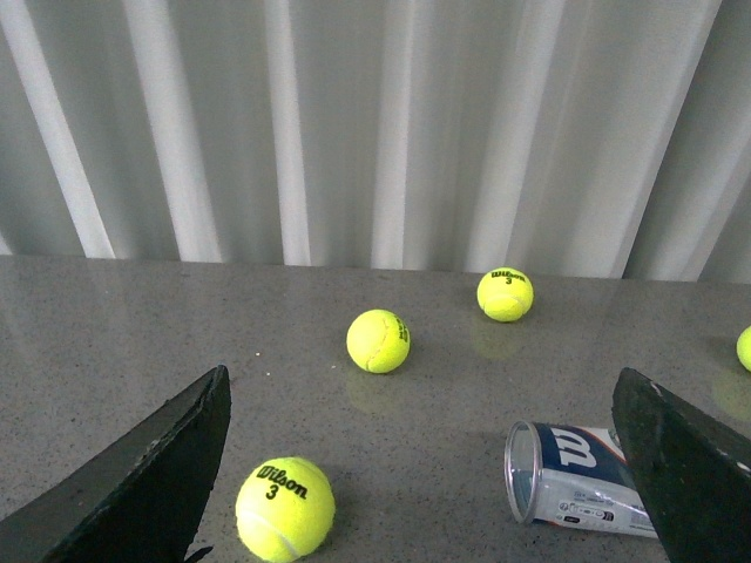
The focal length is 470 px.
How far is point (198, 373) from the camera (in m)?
0.49
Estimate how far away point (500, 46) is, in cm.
56.6
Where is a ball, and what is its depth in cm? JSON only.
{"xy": [285, 507], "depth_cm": 30.8}
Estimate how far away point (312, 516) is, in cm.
31.4
